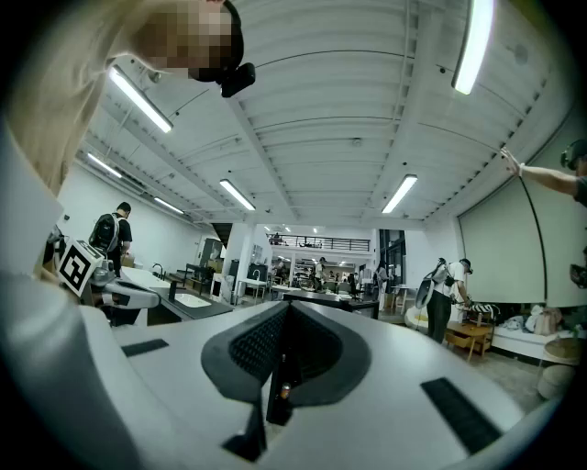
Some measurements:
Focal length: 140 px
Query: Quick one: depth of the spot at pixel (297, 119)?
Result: ~1.53 metres
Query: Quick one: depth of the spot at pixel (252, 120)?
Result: ~1.59 metres
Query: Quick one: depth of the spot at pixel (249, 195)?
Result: ~3.66 metres
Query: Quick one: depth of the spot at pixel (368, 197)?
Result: ~2.94 metres
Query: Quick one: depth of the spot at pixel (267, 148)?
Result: ~2.08 metres
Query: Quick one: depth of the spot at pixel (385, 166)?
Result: ~1.94 metres
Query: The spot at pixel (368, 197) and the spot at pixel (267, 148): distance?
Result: ~2.43 metres
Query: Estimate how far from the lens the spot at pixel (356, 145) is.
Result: ~1.74 metres
